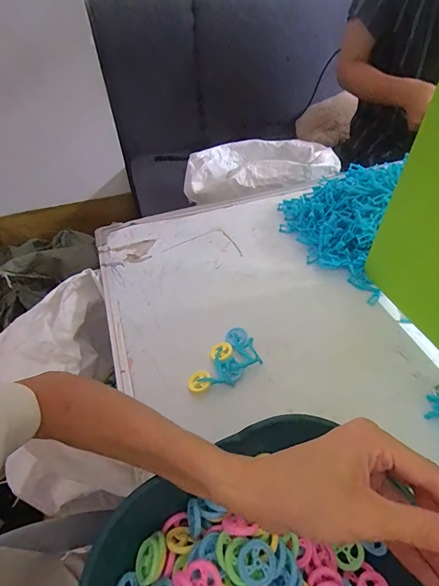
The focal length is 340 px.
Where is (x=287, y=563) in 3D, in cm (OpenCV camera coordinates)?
(5.4, 21.2, 27.0)

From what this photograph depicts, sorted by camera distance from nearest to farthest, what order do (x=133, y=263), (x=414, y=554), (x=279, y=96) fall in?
(x=414, y=554) < (x=133, y=263) < (x=279, y=96)

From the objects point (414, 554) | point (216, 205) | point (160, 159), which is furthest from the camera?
point (160, 159)

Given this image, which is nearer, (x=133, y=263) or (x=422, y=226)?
(x=133, y=263)

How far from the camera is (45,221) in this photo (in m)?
1.258

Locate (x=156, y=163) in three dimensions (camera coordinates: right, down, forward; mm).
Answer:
(-219, -453, 1195)

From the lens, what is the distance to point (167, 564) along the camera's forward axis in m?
0.275

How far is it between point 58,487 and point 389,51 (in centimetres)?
117.7

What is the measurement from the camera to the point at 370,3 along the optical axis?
824mm

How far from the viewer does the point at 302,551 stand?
11.34 inches

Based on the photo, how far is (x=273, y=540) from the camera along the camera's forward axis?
278mm

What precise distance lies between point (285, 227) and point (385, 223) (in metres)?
0.295

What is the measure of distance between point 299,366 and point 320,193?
32.9 cm

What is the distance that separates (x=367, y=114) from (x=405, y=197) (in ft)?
1.515

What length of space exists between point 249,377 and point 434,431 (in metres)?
0.213

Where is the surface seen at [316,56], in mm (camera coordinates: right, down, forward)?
(412, -1002, 1441)

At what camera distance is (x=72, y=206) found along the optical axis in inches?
49.33

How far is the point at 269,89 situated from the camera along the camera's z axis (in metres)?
1.495

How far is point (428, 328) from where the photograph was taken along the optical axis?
0.802 meters

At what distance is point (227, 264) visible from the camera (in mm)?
566

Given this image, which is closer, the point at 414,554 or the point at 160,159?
the point at 414,554

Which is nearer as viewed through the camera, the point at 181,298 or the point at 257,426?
the point at 257,426

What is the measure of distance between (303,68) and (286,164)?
1065 mm
